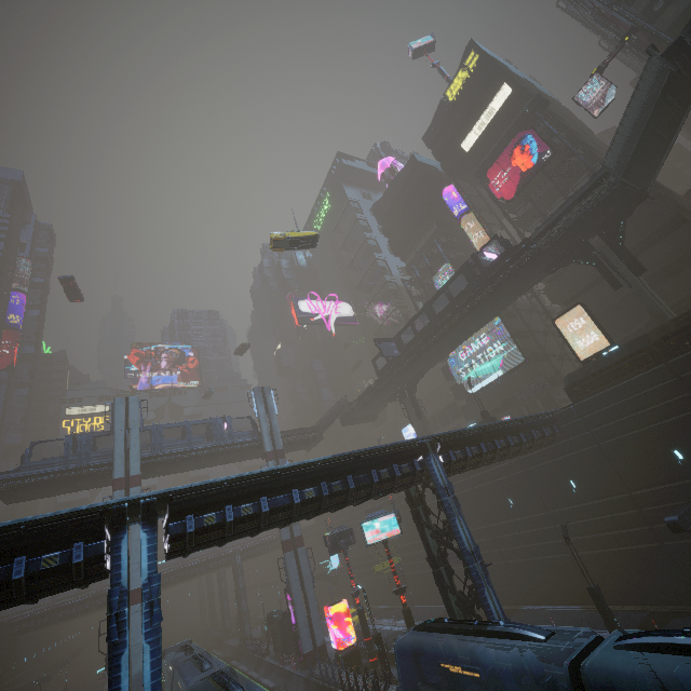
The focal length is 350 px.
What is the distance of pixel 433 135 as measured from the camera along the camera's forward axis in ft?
162

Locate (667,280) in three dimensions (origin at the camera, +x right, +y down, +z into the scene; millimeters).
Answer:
(26162, -5303, 28047)

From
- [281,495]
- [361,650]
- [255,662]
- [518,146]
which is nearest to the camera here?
[281,495]

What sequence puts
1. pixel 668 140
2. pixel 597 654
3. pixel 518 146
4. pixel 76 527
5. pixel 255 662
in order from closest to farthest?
pixel 597 654
pixel 76 527
pixel 668 140
pixel 518 146
pixel 255 662

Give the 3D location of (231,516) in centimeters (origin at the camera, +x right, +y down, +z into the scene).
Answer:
(-422, 634, 1280)

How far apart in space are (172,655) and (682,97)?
59567 millimetres

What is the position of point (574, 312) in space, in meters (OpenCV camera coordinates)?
(22.56, -3.24, 33.97)

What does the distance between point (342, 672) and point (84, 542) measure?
73.3 ft

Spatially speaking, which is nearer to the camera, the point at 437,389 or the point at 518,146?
the point at 518,146

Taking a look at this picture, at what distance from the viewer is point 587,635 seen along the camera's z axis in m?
20.0

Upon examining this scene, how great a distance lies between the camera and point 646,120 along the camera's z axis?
2152 cm

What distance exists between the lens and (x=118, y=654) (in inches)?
386

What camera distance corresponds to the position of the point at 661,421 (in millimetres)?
20406

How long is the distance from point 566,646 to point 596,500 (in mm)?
8813

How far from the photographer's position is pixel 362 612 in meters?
26.1

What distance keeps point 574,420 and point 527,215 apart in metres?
22.9

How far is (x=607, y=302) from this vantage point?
31641 millimetres

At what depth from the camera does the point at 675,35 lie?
1056 inches

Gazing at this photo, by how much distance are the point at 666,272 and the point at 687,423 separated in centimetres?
1648

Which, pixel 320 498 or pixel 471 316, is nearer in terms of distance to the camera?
pixel 320 498

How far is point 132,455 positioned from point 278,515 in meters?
25.9

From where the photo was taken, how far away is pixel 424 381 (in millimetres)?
57875

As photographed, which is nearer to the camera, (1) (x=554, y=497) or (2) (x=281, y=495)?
(2) (x=281, y=495)
